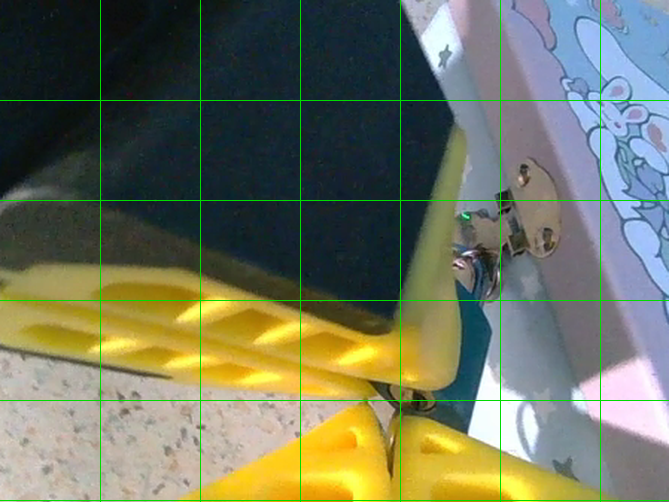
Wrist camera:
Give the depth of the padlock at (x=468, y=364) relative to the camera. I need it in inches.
3.9 inches

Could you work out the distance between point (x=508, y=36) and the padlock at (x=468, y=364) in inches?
3.2 inches

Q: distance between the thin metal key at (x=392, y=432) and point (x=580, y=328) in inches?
1.9 inches

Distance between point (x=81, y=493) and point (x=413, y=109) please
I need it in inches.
5.1 inches

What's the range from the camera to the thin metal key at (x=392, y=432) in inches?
3.3 inches

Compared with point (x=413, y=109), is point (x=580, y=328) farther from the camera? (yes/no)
Yes

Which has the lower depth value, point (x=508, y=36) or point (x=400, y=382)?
Point (x=400, y=382)

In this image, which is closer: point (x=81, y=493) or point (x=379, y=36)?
Point (x=379, y=36)

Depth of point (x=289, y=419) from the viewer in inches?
6.6 inches

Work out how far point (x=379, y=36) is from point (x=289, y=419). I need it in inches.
4.9 inches

